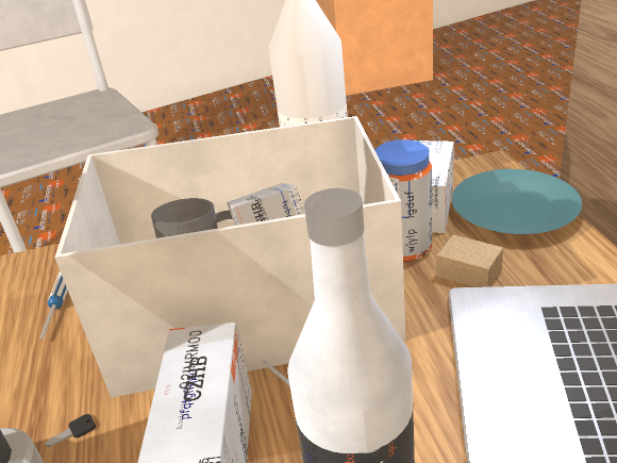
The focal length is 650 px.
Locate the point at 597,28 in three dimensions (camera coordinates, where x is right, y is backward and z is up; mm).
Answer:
(410, -897, 289)

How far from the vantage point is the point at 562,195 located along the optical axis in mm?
851

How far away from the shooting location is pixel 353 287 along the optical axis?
0.35 metres

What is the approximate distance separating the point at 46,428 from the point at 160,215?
0.24 metres

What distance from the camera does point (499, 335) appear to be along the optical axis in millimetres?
646

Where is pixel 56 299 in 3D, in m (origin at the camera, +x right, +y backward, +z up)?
(-0.290, -0.779, -0.079)

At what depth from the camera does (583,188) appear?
1015 millimetres

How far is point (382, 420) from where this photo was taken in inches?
14.74

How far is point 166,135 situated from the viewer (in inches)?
110.75

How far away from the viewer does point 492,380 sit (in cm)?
59.8

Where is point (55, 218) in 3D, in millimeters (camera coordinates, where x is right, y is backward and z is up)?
(-862, -2310, 43)

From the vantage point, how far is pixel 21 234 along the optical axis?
7.360 ft

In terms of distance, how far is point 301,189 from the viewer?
786 mm

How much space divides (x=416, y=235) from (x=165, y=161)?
300 millimetres
